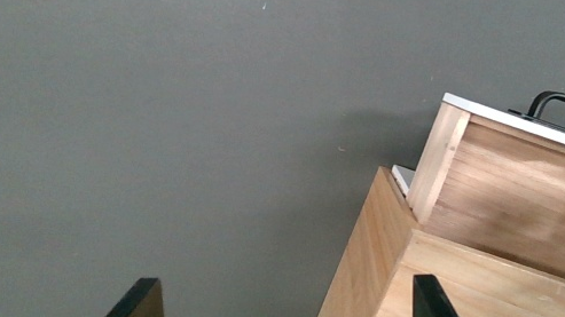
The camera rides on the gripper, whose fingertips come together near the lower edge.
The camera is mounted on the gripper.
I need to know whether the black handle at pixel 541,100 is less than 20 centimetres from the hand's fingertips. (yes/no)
No
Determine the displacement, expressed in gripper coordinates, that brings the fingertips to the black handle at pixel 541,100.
22.2 centimetres to the right, 7.6 centimetres up and 26.2 centimetres forward
